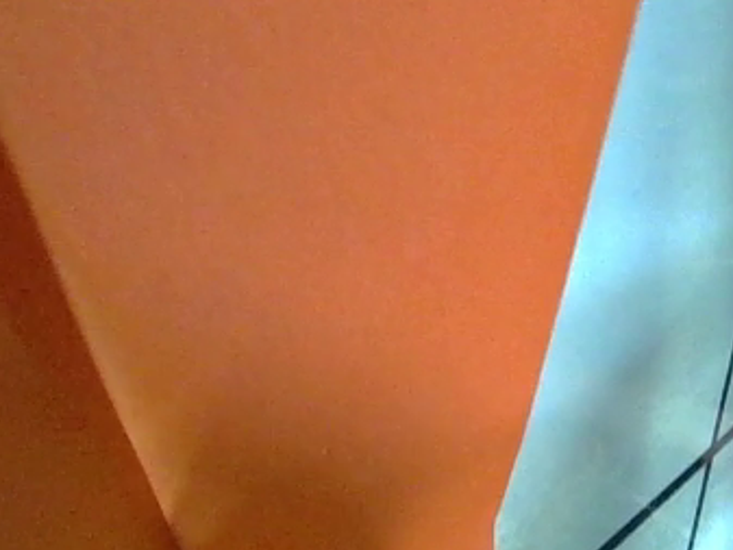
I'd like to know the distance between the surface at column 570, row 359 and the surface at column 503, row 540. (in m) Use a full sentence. A string stretched from the surface at column 570, row 359 to the surface at column 503, row 540 would measure 0.027 metres.
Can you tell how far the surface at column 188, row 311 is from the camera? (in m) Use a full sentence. Measured from the camera, the surface at column 188, row 311 is 0.062 metres away.
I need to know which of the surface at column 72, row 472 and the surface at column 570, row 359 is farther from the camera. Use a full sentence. In terms of distance to the camera, between the surface at column 72, row 472 and the surface at column 570, row 359 the larger belongs to the surface at column 570, row 359.
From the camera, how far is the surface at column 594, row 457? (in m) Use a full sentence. From where the picture was taken, the surface at column 594, row 457 is about 0.135 metres away.
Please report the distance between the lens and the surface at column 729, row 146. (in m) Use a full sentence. The distance between the camera and the surface at column 729, row 146 comes out to 0.149 metres.
